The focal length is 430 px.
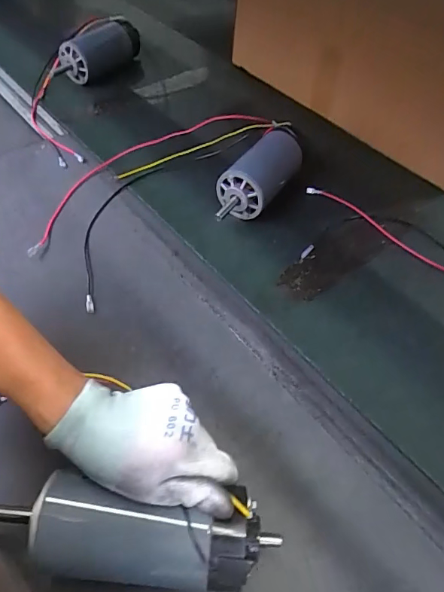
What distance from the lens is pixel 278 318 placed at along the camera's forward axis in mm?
526

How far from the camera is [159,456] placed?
0.298 meters

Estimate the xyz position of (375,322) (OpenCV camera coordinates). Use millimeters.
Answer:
(185, 32, 522)

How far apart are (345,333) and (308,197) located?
0.262 meters

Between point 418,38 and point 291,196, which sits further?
point 418,38

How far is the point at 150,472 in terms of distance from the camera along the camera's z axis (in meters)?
0.299

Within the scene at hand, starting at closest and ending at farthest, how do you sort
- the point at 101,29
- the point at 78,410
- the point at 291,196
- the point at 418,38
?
the point at 78,410, the point at 291,196, the point at 418,38, the point at 101,29

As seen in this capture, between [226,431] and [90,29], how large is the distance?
2.795 ft

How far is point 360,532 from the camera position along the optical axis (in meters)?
0.379

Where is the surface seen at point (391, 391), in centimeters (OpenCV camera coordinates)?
(18.3, 10.3, 46.5)

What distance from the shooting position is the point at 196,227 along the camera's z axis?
622mm

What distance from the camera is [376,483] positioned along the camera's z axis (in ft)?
1.328

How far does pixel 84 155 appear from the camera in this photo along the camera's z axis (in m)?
0.719

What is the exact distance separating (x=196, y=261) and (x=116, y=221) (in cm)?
14.4

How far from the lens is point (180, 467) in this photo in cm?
30.3

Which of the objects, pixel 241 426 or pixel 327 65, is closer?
pixel 241 426

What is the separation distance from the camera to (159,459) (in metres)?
0.297

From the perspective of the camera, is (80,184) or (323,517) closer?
(323,517)

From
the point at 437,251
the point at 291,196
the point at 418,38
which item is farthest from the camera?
the point at 418,38

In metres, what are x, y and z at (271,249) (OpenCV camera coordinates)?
(0.069, -0.065, 0.601)

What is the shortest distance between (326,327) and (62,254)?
360 mm

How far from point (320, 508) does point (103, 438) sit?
0.707 ft

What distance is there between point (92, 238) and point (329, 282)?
0.332 m
